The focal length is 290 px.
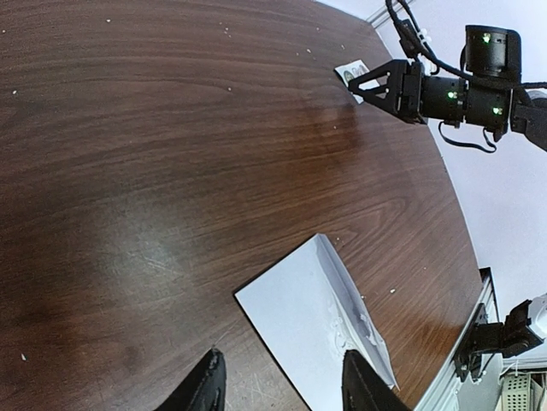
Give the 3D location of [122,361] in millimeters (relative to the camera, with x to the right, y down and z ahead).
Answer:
(-108, 101, 160)

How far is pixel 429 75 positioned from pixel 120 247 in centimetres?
37.6

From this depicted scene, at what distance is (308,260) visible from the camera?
0.273 metres

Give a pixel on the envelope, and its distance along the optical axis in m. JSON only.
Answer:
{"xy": [318, 325], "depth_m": 0.255}

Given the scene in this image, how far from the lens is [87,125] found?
0.186 metres

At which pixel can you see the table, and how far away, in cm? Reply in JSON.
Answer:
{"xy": [154, 171], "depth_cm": 21.1}

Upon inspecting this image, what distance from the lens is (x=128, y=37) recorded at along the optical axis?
222 millimetres

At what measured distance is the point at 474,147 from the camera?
0.532 meters

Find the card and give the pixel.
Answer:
[352,71]

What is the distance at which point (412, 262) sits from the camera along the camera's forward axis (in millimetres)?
382

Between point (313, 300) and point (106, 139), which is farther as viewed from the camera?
point (313, 300)

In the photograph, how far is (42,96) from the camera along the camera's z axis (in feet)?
0.542

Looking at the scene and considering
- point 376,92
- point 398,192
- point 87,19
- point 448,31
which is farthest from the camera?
point 448,31

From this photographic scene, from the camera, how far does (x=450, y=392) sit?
369 millimetres

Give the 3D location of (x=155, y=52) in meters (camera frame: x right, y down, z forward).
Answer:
(-0.124, -0.160, 0.237)

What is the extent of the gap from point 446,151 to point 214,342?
632mm

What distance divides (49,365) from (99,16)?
1.029ft

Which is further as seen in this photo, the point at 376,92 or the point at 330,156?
the point at 376,92

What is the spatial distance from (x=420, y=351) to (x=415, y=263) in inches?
5.13

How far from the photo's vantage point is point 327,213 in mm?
307
